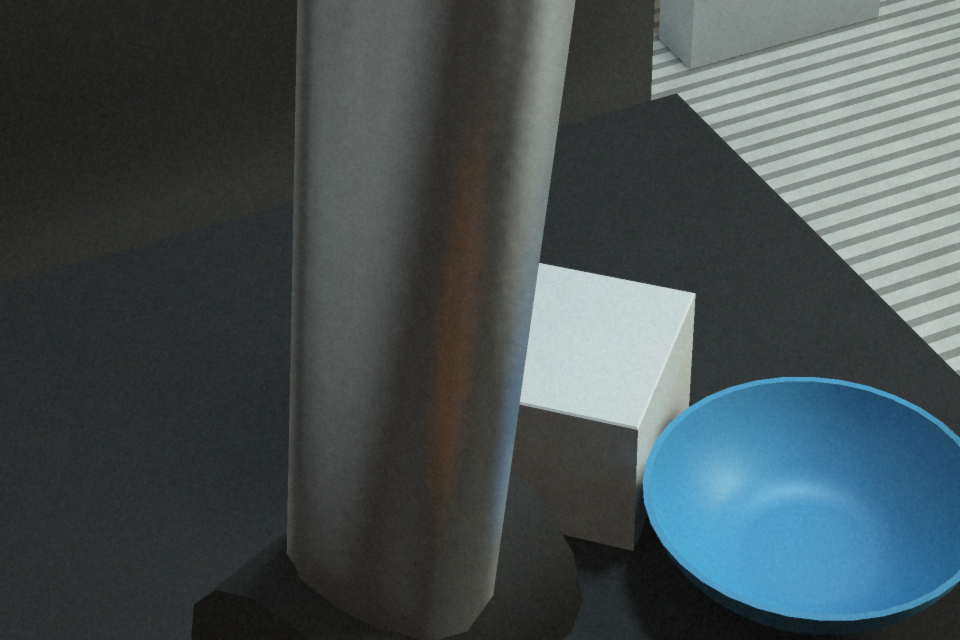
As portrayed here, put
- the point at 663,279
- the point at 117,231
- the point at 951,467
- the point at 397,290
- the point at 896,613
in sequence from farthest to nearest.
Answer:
the point at 117,231
the point at 663,279
the point at 951,467
the point at 896,613
the point at 397,290

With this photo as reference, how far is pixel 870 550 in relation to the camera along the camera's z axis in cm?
82.6

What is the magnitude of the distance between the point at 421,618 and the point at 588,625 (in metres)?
0.22

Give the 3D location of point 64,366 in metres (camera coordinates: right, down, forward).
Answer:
(-0.195, 0.022, 0.935)

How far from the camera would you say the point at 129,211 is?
1052 mm

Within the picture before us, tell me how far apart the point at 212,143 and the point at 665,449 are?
1.127 ft

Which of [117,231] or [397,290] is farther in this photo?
[117,231]

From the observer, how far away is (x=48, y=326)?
0.96 meters

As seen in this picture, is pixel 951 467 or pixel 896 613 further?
pixel 951 467

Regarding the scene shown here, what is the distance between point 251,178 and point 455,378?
1.882 ft

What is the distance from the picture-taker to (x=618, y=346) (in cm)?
82.8

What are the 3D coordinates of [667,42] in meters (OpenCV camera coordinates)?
(0.224, -0.332, 2.380)

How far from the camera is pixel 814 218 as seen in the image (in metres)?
2.12

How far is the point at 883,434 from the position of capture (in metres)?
0.85

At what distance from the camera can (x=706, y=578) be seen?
2.518 ft

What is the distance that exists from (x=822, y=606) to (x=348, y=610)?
27.7 centimetres

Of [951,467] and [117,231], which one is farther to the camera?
[117,231]

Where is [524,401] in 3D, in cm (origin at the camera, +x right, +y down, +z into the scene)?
(1.8, 3.3, 80.3)

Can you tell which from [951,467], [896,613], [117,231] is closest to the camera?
[896,613]

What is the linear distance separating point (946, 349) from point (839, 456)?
3.724 feet

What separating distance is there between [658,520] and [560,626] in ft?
0.52

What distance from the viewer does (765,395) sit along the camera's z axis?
2.807 ft

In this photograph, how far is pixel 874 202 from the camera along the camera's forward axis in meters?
2.14
